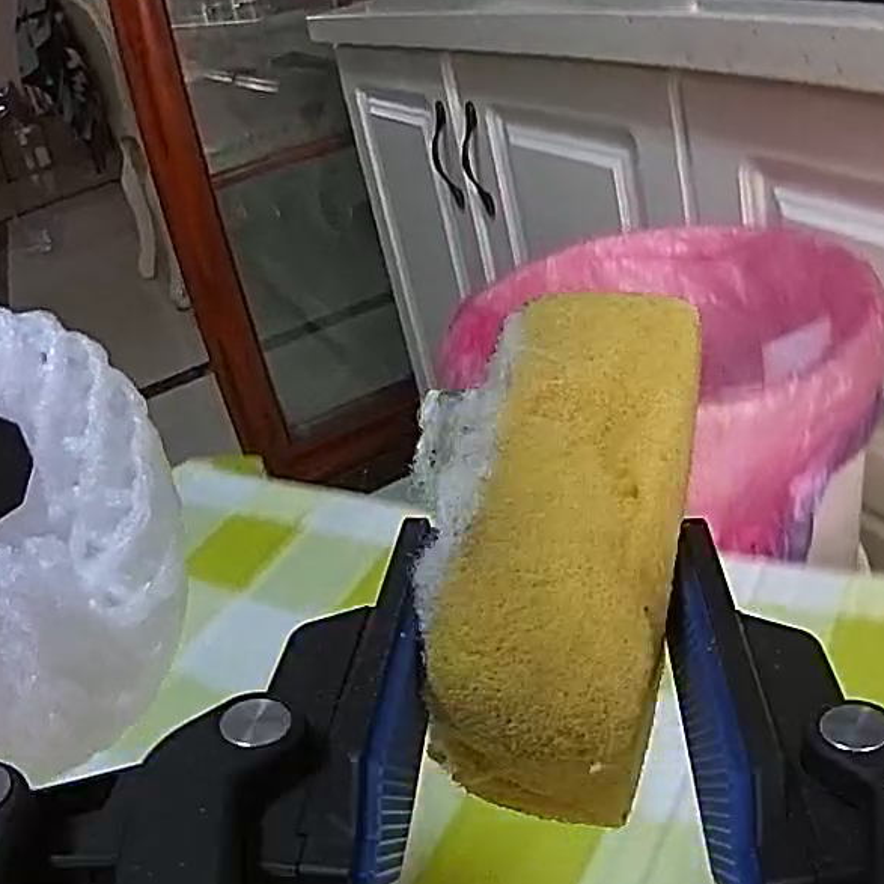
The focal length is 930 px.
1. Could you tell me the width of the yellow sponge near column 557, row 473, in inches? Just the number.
1.1
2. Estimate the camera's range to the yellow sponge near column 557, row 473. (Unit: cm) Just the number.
10.4
